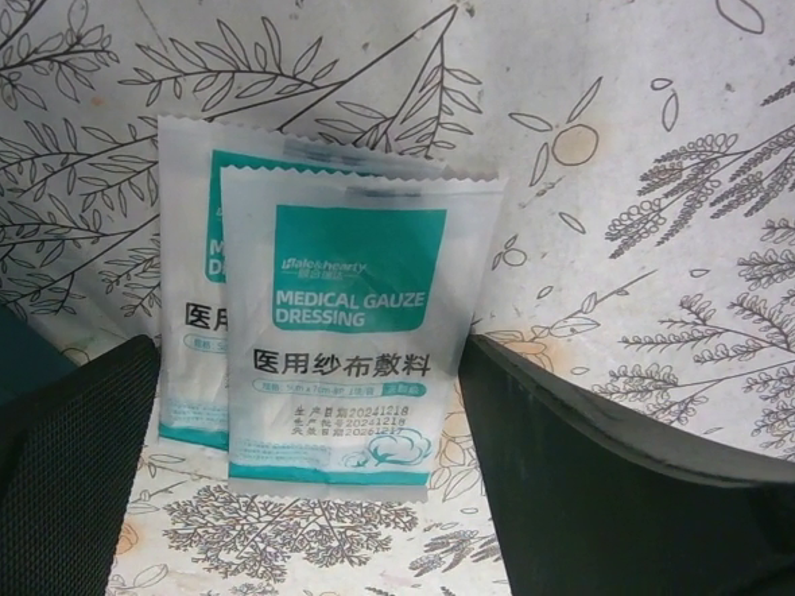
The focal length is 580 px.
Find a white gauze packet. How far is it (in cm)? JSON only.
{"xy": [356, 251], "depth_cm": 12.9}
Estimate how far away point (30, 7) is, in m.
0.106
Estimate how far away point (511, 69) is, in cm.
11.1
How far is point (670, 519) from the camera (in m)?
0.065
